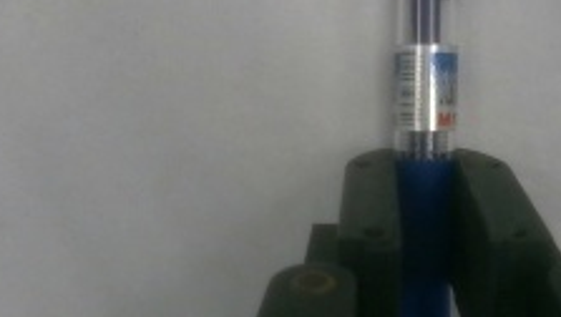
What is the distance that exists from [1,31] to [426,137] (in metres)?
0.084

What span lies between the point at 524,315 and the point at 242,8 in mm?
75

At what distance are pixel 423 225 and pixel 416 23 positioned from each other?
0.032m

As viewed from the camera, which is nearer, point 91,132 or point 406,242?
point 406,242

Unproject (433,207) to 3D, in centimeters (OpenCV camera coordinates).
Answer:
(2.5, 0.8, 8.5)

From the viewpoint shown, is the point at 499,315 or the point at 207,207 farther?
the point at 207,207

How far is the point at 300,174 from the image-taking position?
4.33 inches

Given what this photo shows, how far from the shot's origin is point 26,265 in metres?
0.119

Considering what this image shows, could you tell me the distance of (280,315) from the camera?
5.9 centimetres

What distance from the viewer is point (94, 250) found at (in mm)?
117

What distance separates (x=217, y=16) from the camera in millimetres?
109

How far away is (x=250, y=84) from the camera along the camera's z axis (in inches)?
4.31

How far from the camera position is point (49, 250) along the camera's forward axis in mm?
118

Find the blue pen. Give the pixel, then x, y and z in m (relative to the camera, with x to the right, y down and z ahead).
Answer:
(428, 44), at (0.023, -0.018, 0.082)

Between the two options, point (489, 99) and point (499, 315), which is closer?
point (499, 315)

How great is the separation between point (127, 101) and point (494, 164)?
0.071 m

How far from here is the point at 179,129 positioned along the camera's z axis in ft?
0.368

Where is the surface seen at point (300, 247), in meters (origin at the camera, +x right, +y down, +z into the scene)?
(0.005, 0.018, 0.112)
